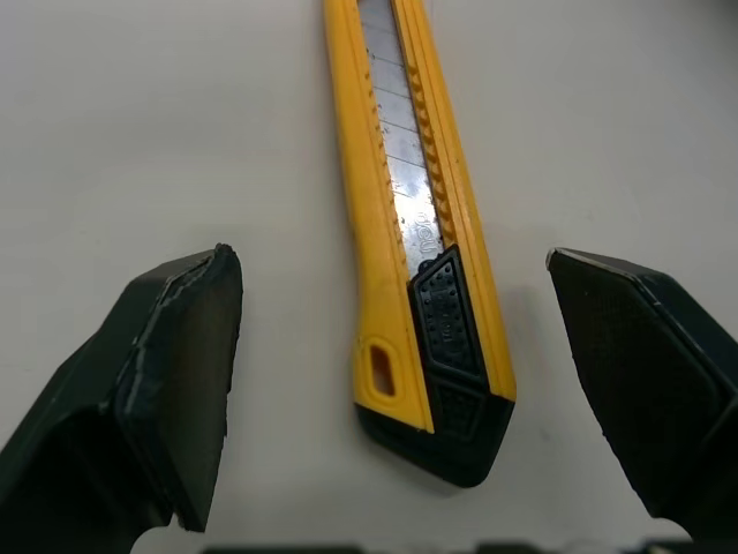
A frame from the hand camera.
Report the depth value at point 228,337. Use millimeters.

It's about 82 mm away.

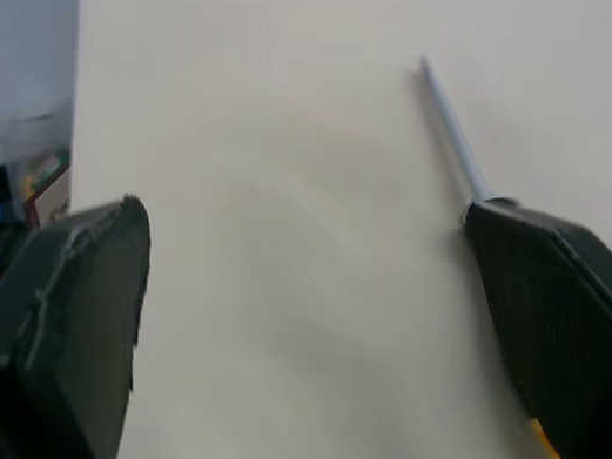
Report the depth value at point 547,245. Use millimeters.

It's about 71 mm away.

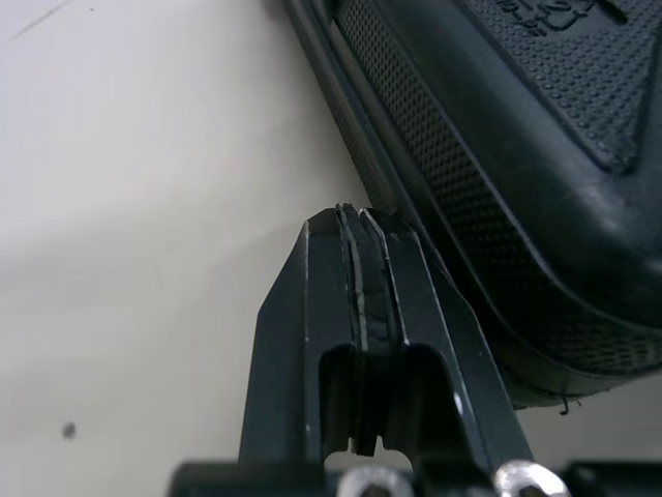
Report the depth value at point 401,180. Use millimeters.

It's about 86 mm away.

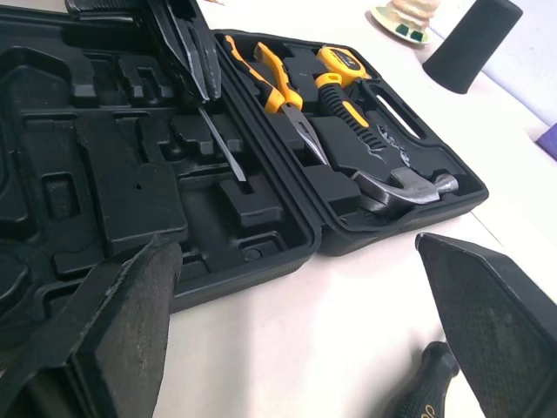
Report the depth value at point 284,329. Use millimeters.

It's about 171 mm away.

